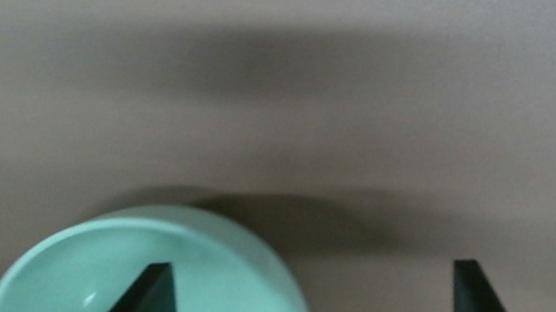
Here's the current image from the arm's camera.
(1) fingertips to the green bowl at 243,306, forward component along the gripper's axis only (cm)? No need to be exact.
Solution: ~5cm
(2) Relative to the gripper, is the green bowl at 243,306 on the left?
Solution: yes
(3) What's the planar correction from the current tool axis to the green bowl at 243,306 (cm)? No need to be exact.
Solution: 4cm left / 4cm down
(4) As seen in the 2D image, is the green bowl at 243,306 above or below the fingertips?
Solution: below
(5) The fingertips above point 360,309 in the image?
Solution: yes
